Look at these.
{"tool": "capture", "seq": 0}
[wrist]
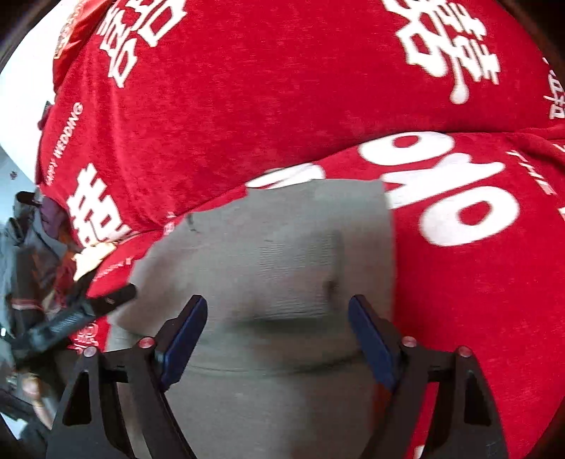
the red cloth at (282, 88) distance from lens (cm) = 20.7
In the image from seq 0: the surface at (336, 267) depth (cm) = 16.1
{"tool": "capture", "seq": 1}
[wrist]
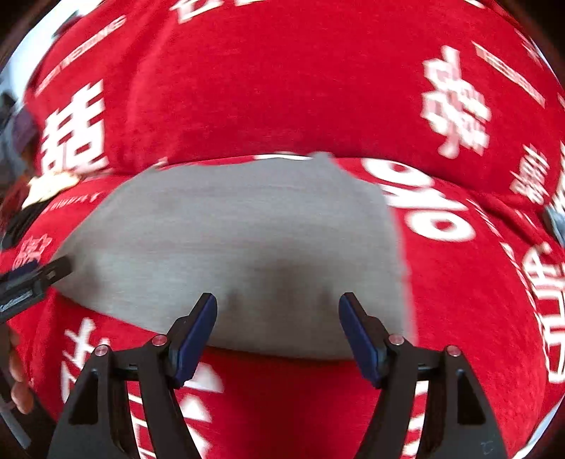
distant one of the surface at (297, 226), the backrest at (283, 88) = backrest at (283, 88)
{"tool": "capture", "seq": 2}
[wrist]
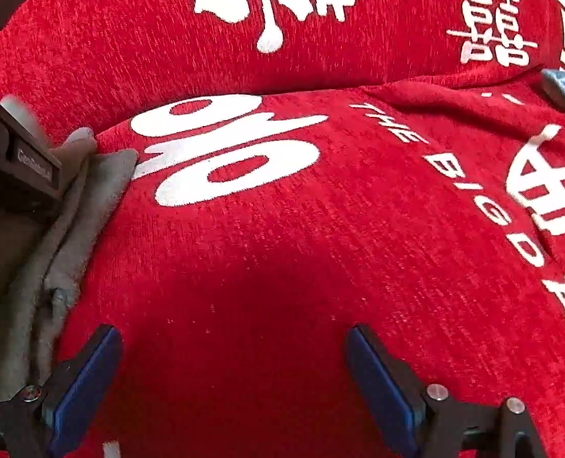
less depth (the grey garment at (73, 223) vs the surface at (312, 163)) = grey garment at (73, 223)
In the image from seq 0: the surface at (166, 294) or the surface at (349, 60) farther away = surface at (166, 294)
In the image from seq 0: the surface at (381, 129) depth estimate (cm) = 22.7
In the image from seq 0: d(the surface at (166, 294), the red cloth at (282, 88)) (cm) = 29.6
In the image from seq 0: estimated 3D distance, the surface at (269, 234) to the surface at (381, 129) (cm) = 19.4
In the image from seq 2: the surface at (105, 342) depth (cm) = 8.7
